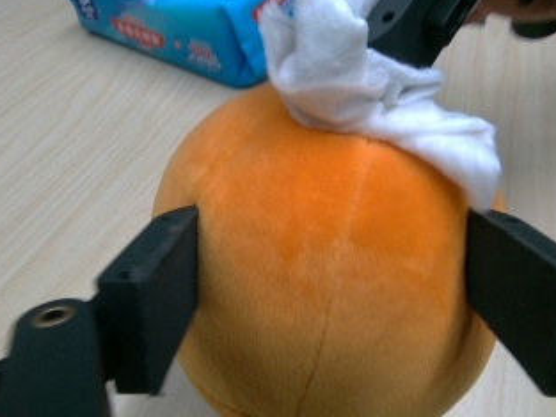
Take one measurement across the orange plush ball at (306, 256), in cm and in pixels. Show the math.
Physical span ≈ 5.9 cm
Endpoints: (199, 274), (464, 231)
Span in the image = sqrt((464 - 199)^2 + (274 - 231)^2) = 268 px
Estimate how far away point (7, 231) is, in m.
0.213
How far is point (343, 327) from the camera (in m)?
0.073
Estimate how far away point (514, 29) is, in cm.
18.6
